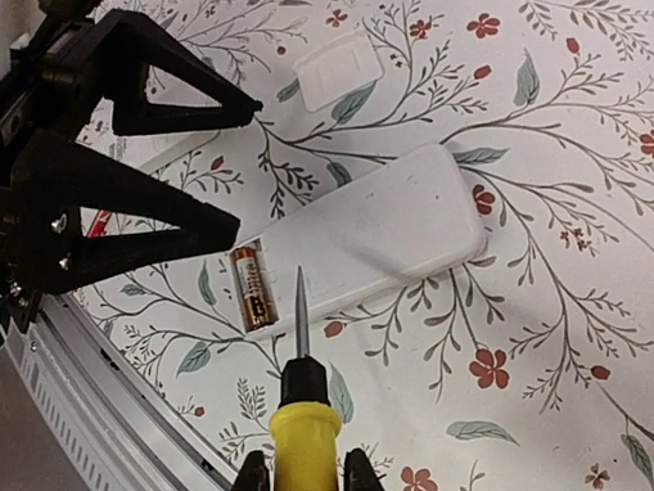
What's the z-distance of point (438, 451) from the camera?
Around 7.0 in.
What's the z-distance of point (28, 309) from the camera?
Around 14.2 in.
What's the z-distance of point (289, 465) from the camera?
Around 3.4 in.
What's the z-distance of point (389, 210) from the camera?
Around 7.5 in.
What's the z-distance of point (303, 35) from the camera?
Around 10.1 in.
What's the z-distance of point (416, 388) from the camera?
Around 7.4 in.
